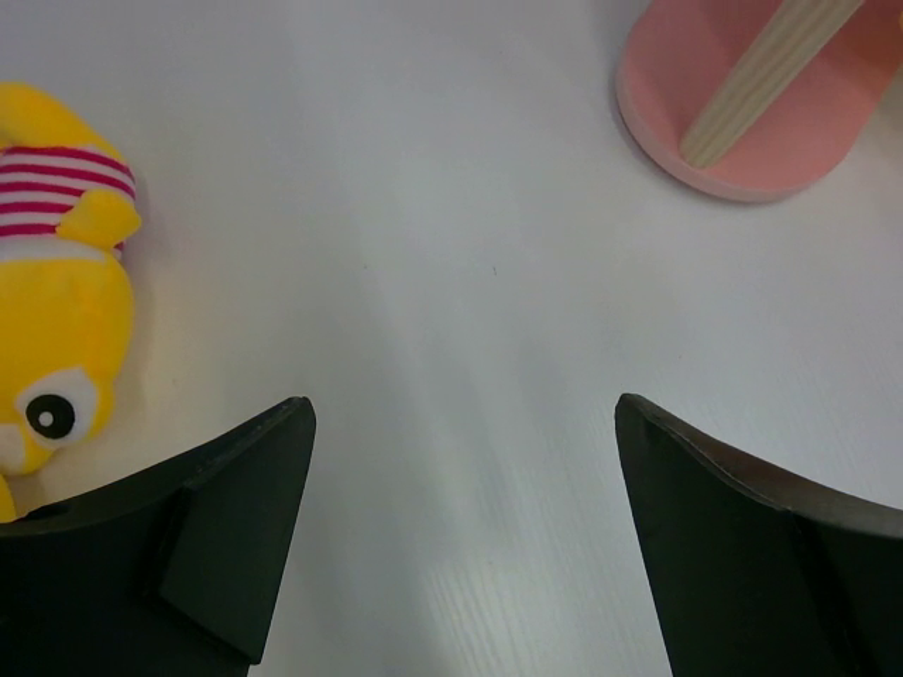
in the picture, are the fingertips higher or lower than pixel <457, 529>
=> The fingertips are higher in the picture.
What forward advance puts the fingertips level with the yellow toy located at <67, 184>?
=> 17.1 cm from the fingertips.
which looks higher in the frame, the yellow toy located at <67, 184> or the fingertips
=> In the frame, the yellow toy located at <67, 184> appears higher than the fingertips.
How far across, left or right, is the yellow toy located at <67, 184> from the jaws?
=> For the yellow toy located at <67, 184>: 21.5 cm to the left.
